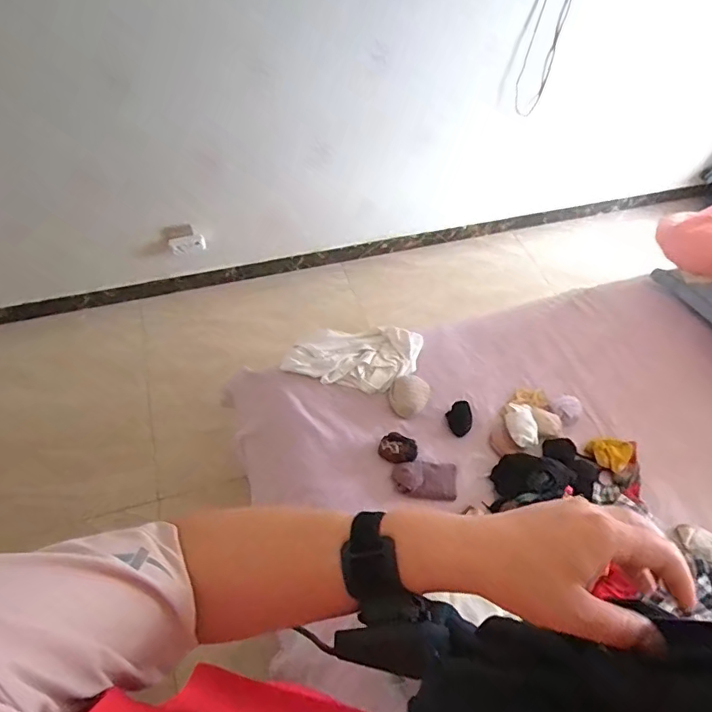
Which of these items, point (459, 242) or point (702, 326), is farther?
point (459, 242)

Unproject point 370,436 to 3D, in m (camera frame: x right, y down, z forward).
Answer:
(0.031, 0.170, 1.029)

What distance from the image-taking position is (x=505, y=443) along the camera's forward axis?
101.5 centimetres

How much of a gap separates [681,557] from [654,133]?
7.356ft

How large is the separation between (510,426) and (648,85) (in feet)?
5.286

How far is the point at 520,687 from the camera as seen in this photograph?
0.371 meters

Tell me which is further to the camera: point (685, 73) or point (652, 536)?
point (685, 73)

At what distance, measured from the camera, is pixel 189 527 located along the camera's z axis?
1.122 ft

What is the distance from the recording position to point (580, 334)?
1293 mm

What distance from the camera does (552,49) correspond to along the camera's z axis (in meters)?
1.526

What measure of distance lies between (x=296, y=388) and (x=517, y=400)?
502 millimetres

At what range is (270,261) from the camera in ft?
6.059

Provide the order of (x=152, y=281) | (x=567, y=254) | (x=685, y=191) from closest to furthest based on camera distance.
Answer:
(x=152, y=281) < (x=567, y=254) < (x=685, y=191)

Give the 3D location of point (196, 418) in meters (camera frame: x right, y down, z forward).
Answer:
(-0.539, 0.209, 1.642)

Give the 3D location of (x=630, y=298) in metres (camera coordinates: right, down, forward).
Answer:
(0.743, -0.157, 1.320)

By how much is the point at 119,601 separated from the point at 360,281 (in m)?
1.779

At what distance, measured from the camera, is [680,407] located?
1.188 metres

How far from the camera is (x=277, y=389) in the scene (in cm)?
117.3

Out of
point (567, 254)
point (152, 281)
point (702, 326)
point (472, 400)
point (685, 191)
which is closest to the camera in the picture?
point (472, 400)

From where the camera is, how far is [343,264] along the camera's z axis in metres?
1.964

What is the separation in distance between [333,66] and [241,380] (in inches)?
37.63

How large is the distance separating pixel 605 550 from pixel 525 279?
1.858m
